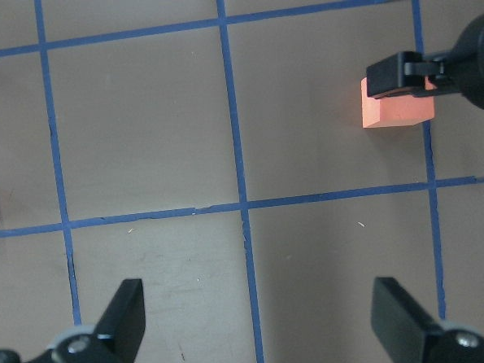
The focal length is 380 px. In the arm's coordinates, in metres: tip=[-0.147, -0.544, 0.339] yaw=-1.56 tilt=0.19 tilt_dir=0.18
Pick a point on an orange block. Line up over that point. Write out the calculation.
Orange block: pixel (407, 110)
Spot straight below the gripper: (253, 218)
Error right in the image ~ 0.172 m
Error up in the image ~ 0.124 m
Image right, in the arm's axes = (cos(yaw), sin(yaw)) = (cos(-1.56), sin(-1.56)) = (0.011, -1.000)
Image up, in the arm's axes = (-sin(yaw), cos(yaw)) = (1.000, 0.011)
Move = error right * image right + error up * image up = 0.172 * (0.011, -1.000) + 0.124 * (1.000, 0.011) = (0.126, -0.171) m
Goal = tip + move = (-0.147, -0.544) + (0.126, -0.171) = (-0.021, -0.715) m
Distance to move = sqrt(0.126**2 + (-0.171)**2) = 0.212 m
Lined up before the move (within 0.02 m)? 0.212 >= 0.02, so no
